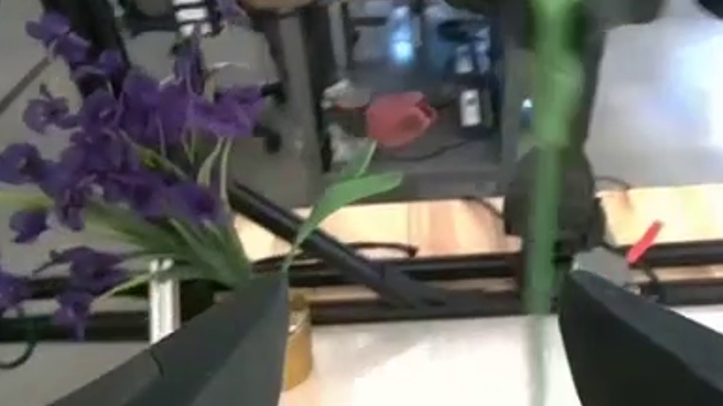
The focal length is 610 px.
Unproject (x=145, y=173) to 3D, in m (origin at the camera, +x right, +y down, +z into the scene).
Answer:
(-0.127, -0.017, 0.365)

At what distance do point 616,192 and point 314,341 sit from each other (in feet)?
1.368

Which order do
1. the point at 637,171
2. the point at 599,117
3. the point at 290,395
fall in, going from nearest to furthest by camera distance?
the point at 290,395
the point at 637,171
the point at 599,117

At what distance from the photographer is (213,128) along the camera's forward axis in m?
0.365

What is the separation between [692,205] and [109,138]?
0.646m

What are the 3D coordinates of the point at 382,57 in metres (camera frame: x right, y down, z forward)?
(0.092, -0.636, 2.662)

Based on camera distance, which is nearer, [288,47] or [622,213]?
[622,213]

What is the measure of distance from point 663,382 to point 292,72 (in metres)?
1.733

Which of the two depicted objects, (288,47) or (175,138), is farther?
(288,47)

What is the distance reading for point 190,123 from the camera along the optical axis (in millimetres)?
369

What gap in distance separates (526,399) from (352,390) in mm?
160

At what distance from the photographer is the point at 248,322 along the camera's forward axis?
0.273 ft

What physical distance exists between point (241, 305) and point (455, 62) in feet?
7.735

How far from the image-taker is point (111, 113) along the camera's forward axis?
1.193 ft

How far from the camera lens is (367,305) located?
0.637 m

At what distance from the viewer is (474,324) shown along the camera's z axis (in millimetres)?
619

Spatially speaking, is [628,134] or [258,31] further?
[628,134]

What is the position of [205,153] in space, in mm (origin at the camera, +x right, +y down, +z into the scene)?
(-99, -32, 393)

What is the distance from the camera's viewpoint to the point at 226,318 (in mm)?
85

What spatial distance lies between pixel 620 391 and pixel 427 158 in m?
1.976

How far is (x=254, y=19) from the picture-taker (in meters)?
1.668

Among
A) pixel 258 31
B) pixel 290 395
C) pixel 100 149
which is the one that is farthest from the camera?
pixel 258 31

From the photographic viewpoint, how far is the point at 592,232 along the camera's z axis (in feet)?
1.821
